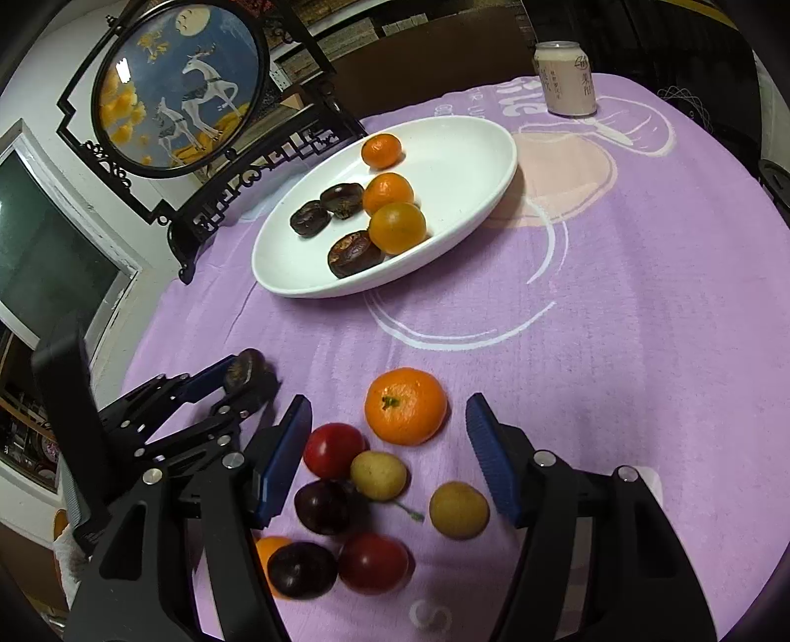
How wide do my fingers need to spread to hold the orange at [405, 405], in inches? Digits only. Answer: 1.5
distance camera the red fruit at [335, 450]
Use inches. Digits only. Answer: 5.3
